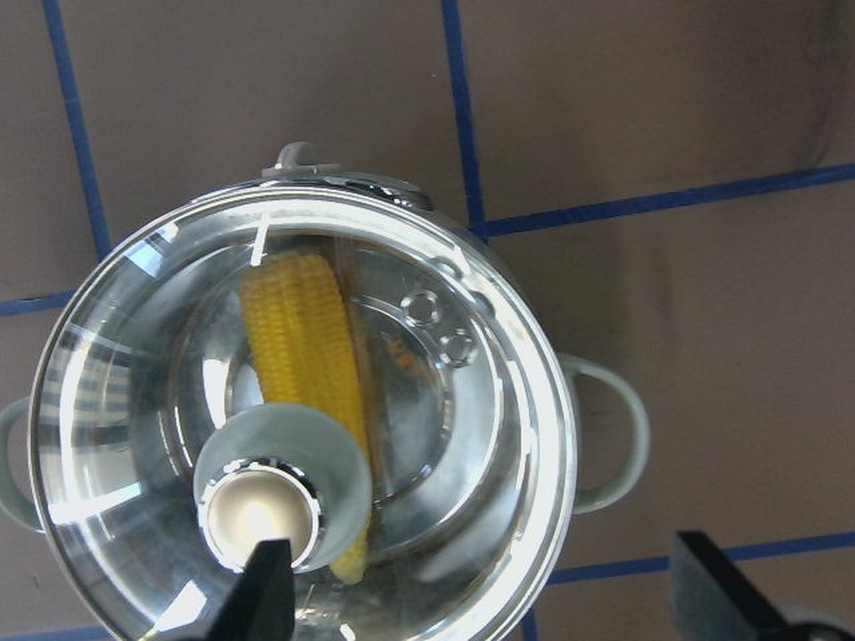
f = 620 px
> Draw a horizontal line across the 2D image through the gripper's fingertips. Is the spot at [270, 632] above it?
no
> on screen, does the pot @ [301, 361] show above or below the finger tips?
above
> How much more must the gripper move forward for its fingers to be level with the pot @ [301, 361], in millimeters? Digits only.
148
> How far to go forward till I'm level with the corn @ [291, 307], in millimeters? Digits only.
146
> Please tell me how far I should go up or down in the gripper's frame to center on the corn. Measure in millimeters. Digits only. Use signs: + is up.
52
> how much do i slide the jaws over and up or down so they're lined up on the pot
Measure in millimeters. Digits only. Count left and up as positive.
(76, 25)
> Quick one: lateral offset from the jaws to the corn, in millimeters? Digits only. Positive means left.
80
